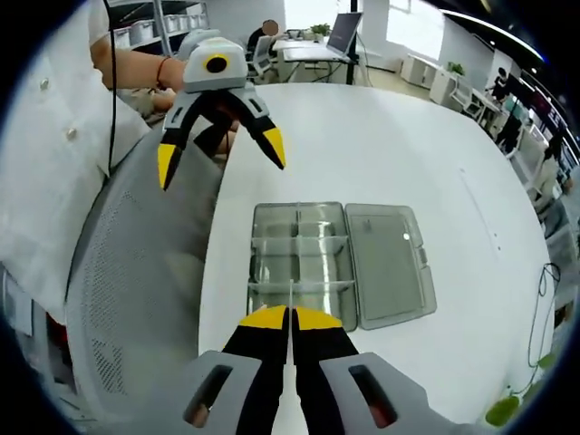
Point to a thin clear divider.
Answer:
[291,291]

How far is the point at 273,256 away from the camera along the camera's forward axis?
259 millimetres

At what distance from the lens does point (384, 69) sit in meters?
3.233

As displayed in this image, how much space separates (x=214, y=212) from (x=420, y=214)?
1.227 ft

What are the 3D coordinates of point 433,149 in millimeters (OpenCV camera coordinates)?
(391, -199, 391)

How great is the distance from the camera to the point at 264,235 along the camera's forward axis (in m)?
0.277

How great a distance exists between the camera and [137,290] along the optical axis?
0.172m

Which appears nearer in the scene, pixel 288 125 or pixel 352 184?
pixel 352 184

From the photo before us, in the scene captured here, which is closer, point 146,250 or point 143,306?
point 143,306

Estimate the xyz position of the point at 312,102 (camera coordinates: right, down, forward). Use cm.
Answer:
(6.4, -36.1, 50.1)

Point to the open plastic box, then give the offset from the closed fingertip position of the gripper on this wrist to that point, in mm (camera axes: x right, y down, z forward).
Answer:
[256,264], offset (-45, -12, 92)

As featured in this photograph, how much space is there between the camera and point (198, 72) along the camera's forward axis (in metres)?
0.147

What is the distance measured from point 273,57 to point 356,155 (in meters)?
3.119

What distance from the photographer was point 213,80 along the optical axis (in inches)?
6.51

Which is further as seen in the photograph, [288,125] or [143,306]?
[288,125]

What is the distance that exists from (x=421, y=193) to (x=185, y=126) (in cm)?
40.6

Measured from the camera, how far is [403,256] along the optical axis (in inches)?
9.00

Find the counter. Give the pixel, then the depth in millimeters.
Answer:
(381, 145), 387 millimeters

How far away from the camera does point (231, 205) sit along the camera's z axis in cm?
30.9

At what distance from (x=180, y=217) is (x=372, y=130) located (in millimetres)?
472
